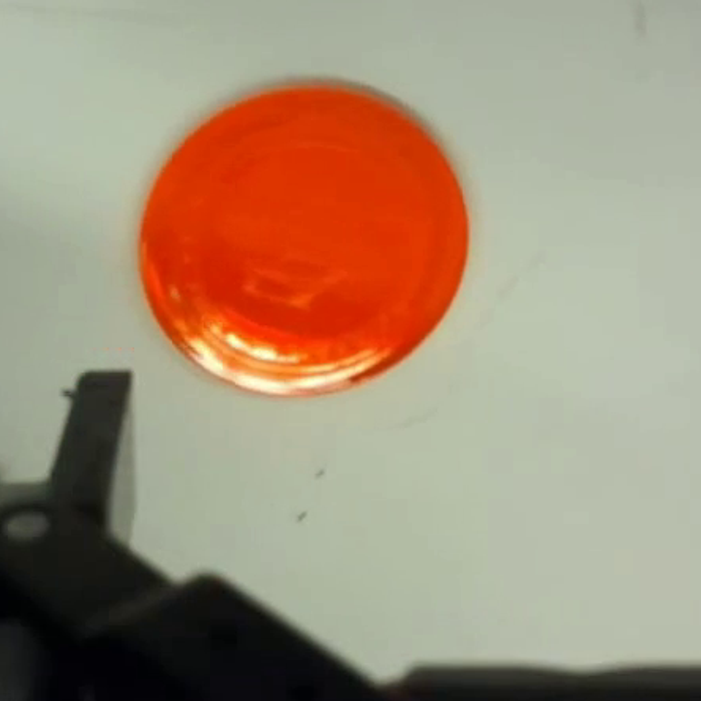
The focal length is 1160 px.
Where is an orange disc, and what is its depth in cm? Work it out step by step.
Location: (305, 229)
Endpoints: (155, 313), (451, 166)
Apparent size = √((451 - 155)² + (313 - 166)²) = 330 px
Real size ≈ 6.6 cm
Depth = focal length · real size / apparent size = 1160 · 6.6 / 330 = 23.2 cm
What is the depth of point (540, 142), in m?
0.230
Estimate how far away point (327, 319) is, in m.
0.240
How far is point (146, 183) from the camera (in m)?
0.226
